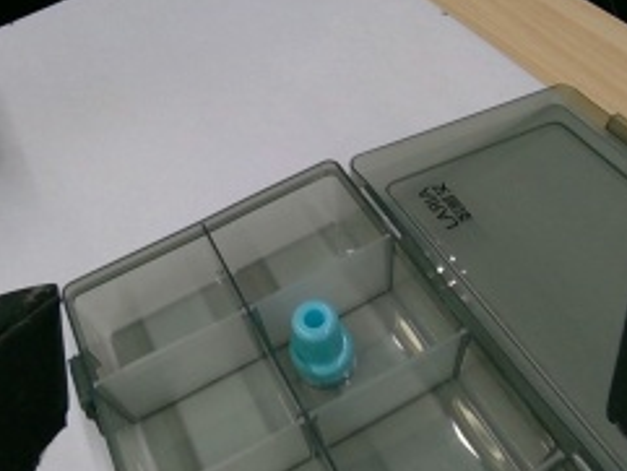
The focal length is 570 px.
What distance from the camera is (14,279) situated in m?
0.29

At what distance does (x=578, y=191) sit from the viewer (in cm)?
27.3

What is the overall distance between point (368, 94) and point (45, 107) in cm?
21.2

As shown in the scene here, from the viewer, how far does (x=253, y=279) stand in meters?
0.27

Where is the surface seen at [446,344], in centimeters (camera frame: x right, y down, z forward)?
(4.6, 3.8, 19.8)

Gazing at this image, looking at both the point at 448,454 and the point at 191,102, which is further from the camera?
the point at 191,102

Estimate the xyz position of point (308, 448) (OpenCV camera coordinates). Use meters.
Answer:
(-0.002, 0.080, 0.208)

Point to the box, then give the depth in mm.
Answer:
(146, 271), 239 mm

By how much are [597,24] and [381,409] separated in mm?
305

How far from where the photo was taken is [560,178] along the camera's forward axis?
0.913ft

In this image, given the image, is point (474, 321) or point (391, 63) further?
point (391, 63)

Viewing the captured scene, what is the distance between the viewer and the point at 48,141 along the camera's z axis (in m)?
0.35

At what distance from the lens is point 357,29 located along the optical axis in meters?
0.37

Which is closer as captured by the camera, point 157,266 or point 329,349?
point 329,349

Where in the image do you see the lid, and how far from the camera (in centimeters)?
(563,251), 25.6 centimeters

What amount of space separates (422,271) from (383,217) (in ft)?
0.11

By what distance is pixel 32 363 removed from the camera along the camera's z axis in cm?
7.6

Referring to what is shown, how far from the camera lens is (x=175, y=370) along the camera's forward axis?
0.22 m

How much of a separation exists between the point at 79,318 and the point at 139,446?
5.8 centimetres
